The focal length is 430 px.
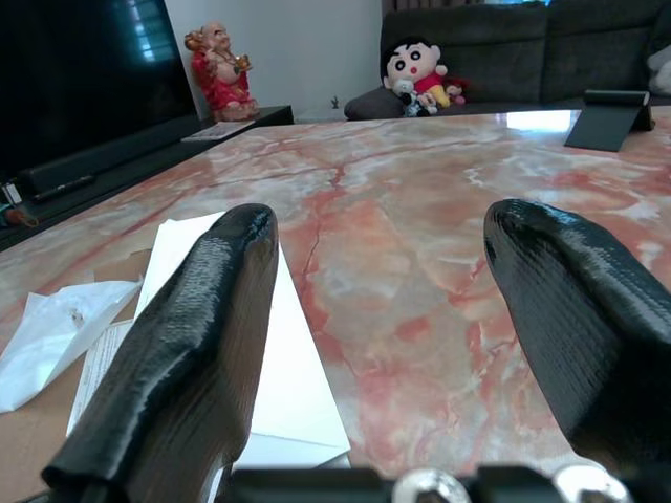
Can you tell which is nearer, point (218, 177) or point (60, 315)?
point (60, 315)

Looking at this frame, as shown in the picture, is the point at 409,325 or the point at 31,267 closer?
the point at 409,325

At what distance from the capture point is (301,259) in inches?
14.80

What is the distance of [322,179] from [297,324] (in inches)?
11.79

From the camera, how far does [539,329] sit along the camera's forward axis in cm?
7.8

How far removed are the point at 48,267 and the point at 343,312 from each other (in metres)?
0.336

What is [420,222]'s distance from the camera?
406 mm

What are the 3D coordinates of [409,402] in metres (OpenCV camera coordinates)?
(0.040, 0.082, 0.223)

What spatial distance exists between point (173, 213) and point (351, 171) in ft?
0.765

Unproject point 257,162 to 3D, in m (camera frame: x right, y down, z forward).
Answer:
(-0.120, -0.131, 0.677)

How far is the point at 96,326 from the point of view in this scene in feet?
0.982

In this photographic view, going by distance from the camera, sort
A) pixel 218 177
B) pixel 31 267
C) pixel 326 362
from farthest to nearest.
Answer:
pixel 218 177
pixel 31 267
pixel 326 362

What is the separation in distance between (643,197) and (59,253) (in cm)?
59.6

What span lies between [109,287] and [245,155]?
0.443 m

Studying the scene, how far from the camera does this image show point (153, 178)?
0.696m

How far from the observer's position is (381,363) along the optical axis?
0.824 feet

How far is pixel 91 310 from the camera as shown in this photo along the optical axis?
30.7 centimetres

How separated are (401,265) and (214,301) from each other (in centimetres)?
28.9

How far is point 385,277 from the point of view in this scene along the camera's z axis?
13.04 inches

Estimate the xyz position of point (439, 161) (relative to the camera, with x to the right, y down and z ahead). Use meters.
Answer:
(0.138, -0.109, 0.554)

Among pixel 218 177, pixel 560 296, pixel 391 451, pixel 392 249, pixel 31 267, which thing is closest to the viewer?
pixel 560 296

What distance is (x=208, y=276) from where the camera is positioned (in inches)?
2.57

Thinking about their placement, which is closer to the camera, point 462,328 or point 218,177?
point 462,328
